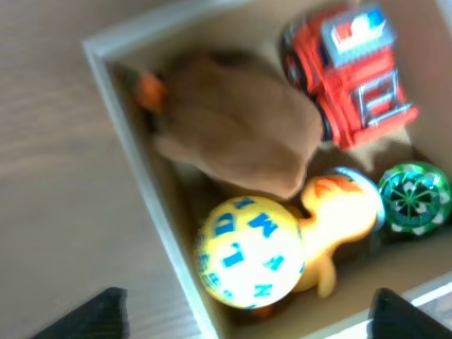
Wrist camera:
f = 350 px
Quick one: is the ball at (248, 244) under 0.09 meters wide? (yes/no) Yes
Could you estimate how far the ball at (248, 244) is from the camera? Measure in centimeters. The depth is 18.2 centimeters.
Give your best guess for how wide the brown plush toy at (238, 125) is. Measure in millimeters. Looks like 115 millimeters.
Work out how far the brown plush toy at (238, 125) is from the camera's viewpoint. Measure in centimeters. 19.5 centimeters.
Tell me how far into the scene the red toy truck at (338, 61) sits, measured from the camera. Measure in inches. 8.2 inches.
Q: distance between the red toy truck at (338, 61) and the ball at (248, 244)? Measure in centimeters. It comes to 12.3 centimeters.
